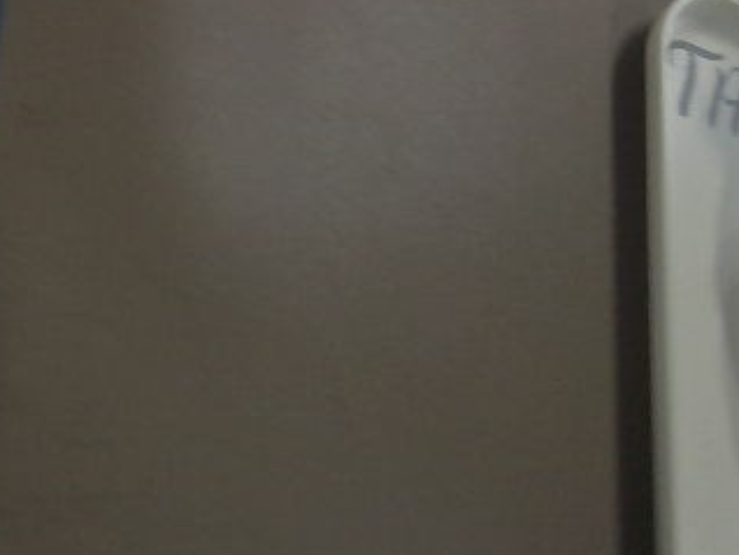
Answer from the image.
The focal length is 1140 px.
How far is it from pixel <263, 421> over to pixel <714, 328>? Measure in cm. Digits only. 15.8
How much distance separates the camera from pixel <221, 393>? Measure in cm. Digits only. 28.0
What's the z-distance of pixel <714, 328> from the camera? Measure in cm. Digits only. 35.9
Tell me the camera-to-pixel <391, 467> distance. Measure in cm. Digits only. 29.7
